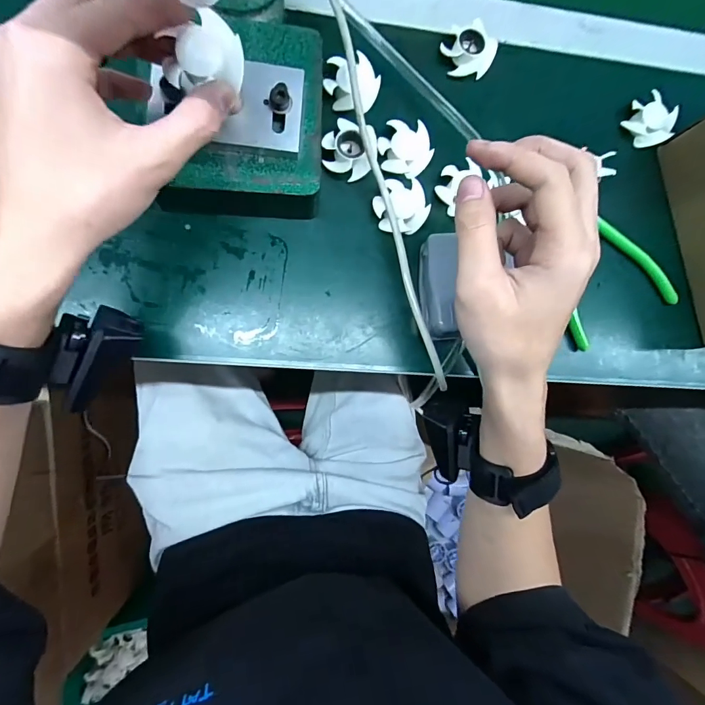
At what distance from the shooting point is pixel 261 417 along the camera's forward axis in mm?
527

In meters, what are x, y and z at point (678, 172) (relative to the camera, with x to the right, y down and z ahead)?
(0.287, -0.158, 0.352)

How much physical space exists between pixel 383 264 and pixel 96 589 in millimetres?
766

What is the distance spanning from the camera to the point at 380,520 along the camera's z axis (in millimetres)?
514

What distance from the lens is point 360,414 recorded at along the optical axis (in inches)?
20.42

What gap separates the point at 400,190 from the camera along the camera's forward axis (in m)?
0.328

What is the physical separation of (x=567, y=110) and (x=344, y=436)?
417mm

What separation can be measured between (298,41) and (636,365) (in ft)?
1.262

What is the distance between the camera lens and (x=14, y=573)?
19.45 inches

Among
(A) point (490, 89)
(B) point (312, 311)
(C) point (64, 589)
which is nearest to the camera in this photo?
(B) point (312, 311)

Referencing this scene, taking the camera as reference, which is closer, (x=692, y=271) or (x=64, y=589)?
(x=692, y=271)

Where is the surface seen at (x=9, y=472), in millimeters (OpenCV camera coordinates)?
(-220, 77, 256)

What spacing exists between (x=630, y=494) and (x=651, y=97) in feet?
2.014

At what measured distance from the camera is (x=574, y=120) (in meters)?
0.359

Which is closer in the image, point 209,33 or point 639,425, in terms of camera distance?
point 209,33

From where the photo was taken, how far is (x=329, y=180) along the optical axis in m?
0.329

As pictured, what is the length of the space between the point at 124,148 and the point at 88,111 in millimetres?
19

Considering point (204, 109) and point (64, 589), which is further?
point (64, 589)

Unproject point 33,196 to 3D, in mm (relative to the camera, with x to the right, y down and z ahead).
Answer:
(-146, -71, 183)

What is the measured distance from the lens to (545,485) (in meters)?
0.276

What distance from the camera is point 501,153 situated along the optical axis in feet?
0.683

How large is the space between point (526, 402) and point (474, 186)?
0.132 m

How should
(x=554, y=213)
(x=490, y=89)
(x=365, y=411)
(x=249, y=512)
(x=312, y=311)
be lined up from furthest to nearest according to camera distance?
1. (x=365, y=411)
2. (x=249, y=512)
3. (x=490, y=89)
4. (x=312, y=311)
5. (x=554, y=213)
